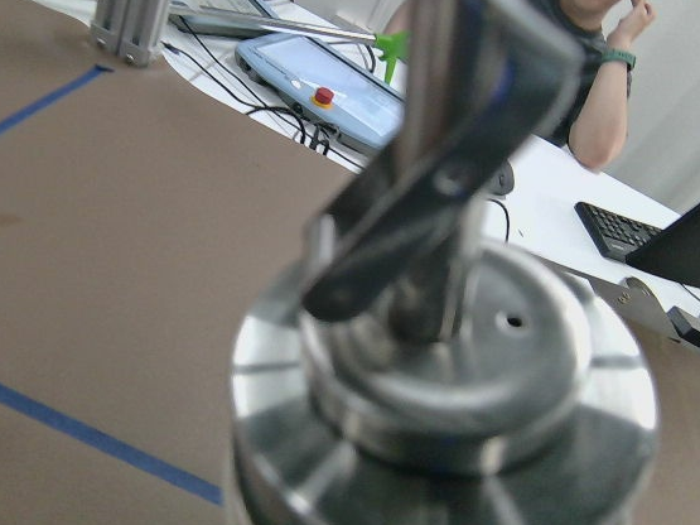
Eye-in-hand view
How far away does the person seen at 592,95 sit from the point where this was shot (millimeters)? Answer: About 1272 mm from the camera.
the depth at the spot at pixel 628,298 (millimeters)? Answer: That's 794 mm.
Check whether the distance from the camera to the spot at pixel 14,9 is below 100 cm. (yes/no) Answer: Yes
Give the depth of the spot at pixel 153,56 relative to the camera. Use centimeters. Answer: 59.9 cm, roughly.
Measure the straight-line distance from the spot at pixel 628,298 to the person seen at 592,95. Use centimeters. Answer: Best guess: 64.8 cm.
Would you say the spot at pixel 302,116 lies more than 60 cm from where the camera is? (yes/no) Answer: Yes
